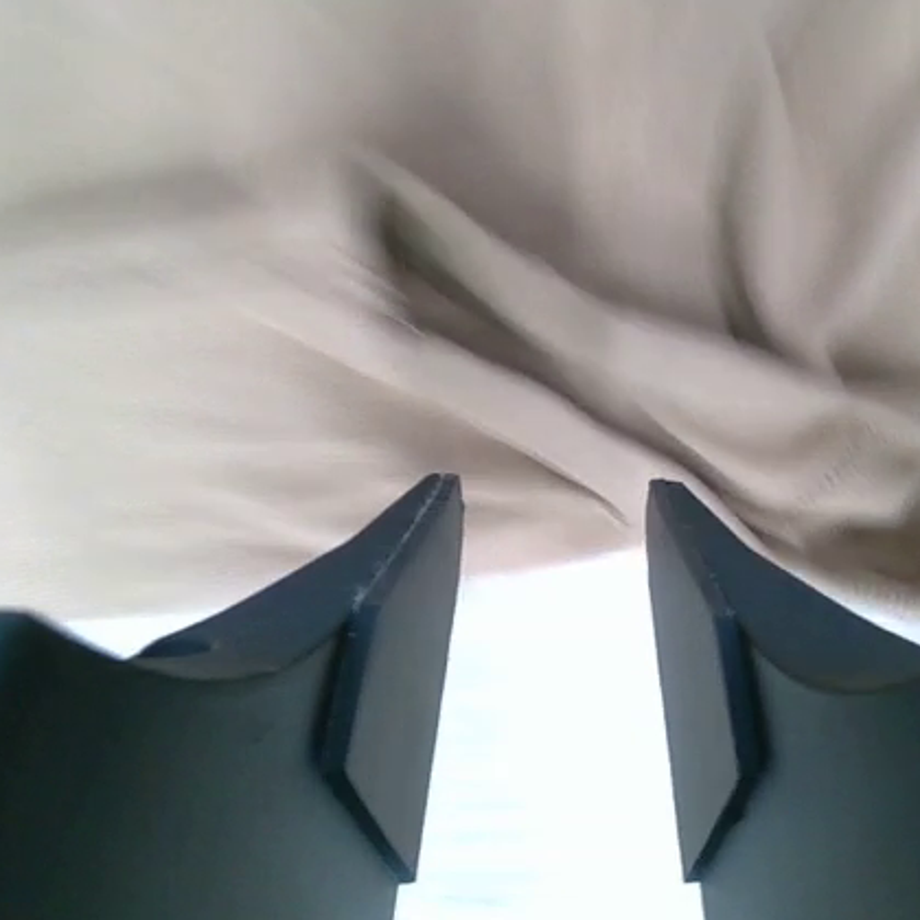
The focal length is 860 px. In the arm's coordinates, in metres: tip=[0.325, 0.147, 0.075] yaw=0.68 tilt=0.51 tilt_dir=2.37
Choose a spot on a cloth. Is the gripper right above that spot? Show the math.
Cloth: at (290, 191)
Where the gripper would land: (569, 376)
Error right in the picture ≈ -0.063 m
Error up in the picture ≈ 0.043 m
Picture right, in the arm's axes = (cos(yaw), sin(yaw)) = (cos(0.68), sin(0.68)) = (0.778, 0.629)
Picture up, in the arm's axes = (-sin(yaw), cos(yaw)) = (-0.629, 0.778)
Move = error right · picture right + error up · picture up = -0.063 · (0.778, 0.629) + 0.043 · (-0.629, 0.778) = (-0.076, -0.006) m
Target = tip + move = (0.325, 0.147) + (-0.076, -0.006) = (0.249, 0.141) m
Distance to move = √((-0.076)² + (-0.006)²) = 0.076 m
Lined up (within 0.02 m)? 0.076 ≥ 0.02, so no
